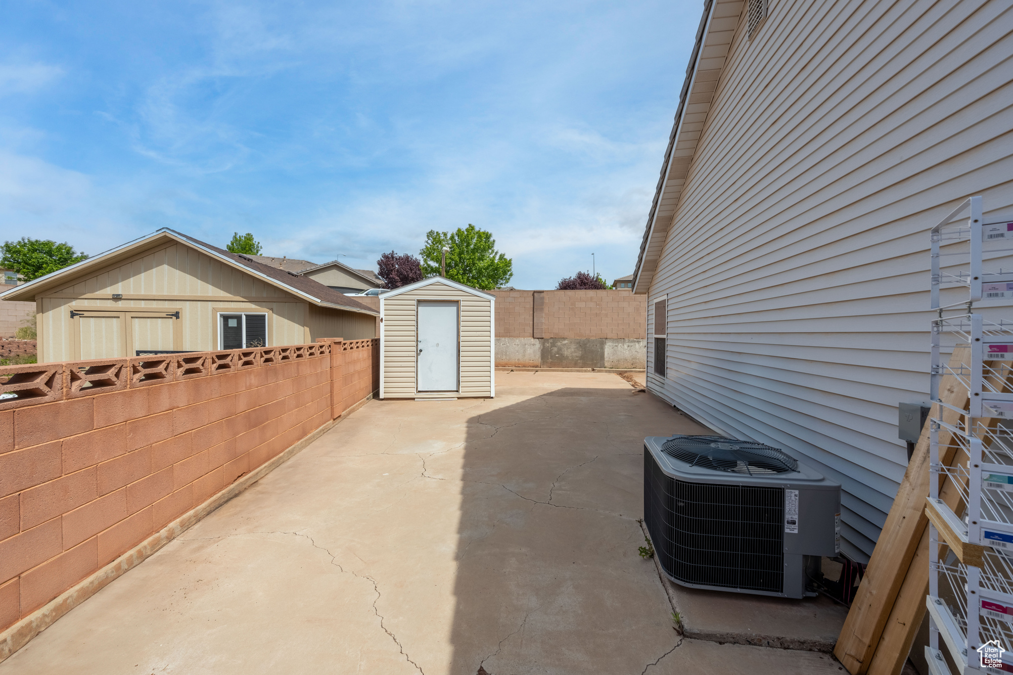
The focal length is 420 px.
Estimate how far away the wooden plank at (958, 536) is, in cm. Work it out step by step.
Edges: (926, 498), (982, 567)
Real span ≈ 26.1 cm
Span in the image = √((982 − 926)² + (567 − 498)²) = 89 px
Distance from the camera = focal length × real span ÷ span in the image = 420 × 26.1 ÷ 89 = 123.2 cm
